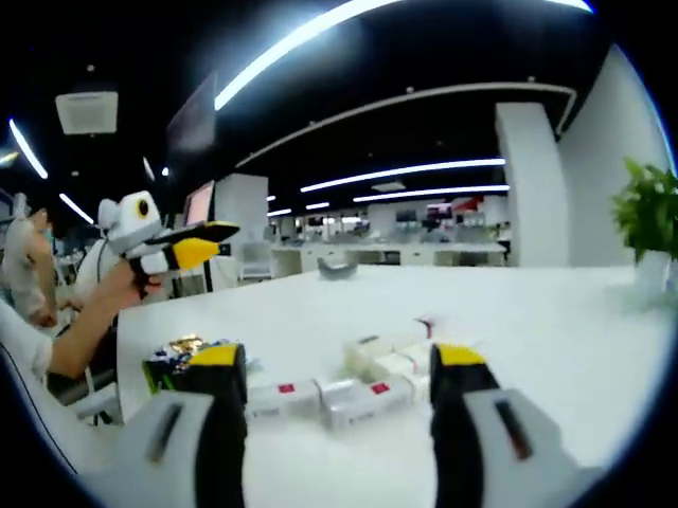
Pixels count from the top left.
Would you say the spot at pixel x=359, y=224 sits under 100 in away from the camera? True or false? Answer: false
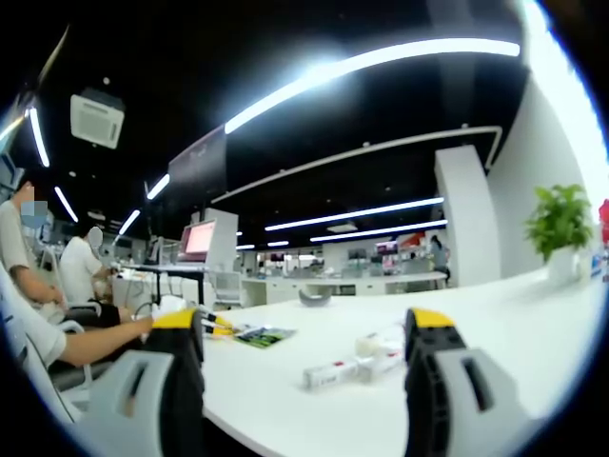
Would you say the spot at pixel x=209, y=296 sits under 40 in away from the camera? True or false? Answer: false
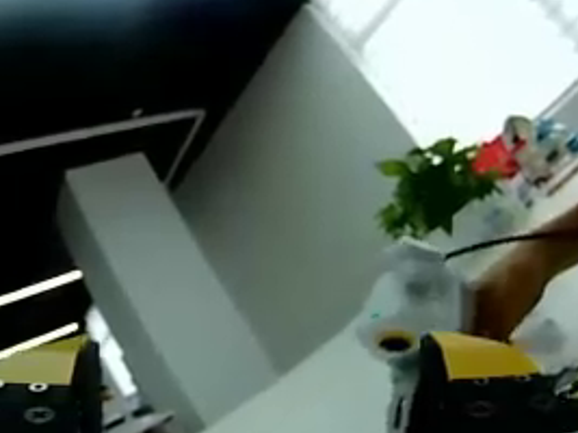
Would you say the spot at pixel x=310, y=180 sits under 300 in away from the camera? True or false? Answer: true
